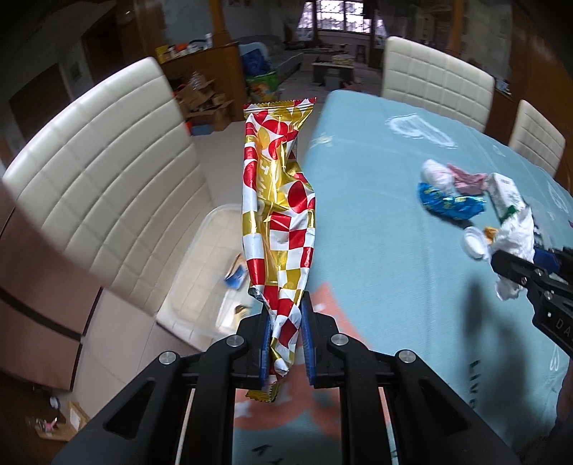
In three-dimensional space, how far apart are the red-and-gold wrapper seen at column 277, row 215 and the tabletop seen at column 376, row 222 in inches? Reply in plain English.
5.4 in

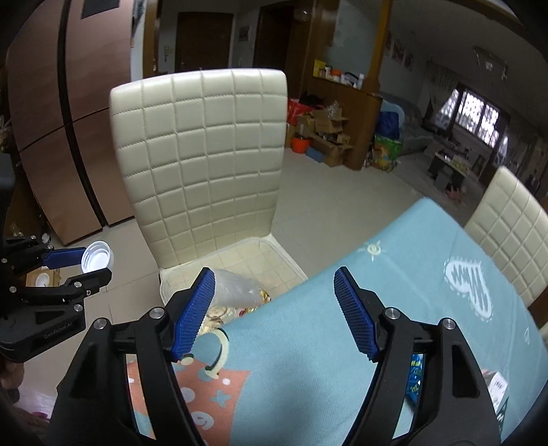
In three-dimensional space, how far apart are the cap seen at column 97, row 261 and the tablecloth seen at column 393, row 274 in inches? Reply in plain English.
14.6 in

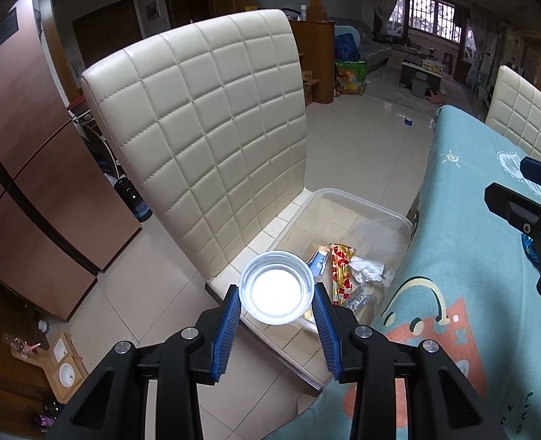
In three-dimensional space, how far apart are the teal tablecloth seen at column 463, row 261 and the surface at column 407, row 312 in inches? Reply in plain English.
3.7 in

